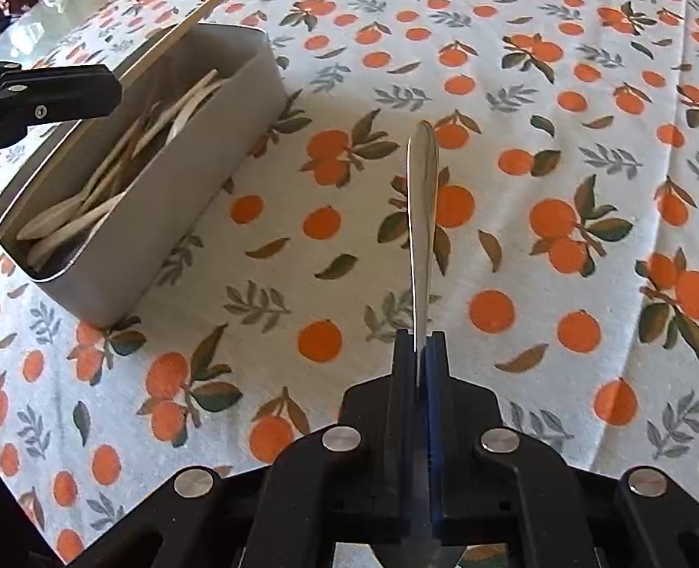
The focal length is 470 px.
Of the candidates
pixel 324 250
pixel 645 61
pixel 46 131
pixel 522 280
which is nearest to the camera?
pixel 522 280

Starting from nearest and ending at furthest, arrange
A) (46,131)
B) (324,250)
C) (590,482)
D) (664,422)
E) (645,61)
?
(590,482)
(664,422)
(324,250)
(645,61)
(46,131)

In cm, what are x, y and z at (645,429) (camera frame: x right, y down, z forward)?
(12.3, 6.6, 16.7)

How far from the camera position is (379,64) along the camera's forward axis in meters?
0.315

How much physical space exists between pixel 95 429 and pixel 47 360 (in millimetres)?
63

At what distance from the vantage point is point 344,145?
0.915 ft

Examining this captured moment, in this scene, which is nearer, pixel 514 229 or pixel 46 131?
pixel 514 229

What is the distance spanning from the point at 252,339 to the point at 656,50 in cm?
35.6

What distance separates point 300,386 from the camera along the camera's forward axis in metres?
0.211

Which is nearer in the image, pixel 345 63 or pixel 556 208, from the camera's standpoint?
pixel 556 208

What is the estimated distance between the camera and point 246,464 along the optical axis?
0.645 feet

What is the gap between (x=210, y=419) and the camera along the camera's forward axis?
0.210 m

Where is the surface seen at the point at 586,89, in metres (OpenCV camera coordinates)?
(0.157, -0.129, 0.268)

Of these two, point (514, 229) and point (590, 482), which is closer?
point (590, 482)

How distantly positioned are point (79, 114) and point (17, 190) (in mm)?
148

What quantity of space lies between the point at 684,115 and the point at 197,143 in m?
0.311

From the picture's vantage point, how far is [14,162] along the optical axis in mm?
363

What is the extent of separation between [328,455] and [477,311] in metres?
0.146

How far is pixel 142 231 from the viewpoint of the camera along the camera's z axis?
0.235m

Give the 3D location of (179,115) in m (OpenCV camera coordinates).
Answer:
(-0.118, -0.110, 0.291)

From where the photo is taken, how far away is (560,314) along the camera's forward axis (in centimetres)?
20.1

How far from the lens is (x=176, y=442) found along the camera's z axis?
0.207 meters

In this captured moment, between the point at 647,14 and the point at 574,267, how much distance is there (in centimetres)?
28.9
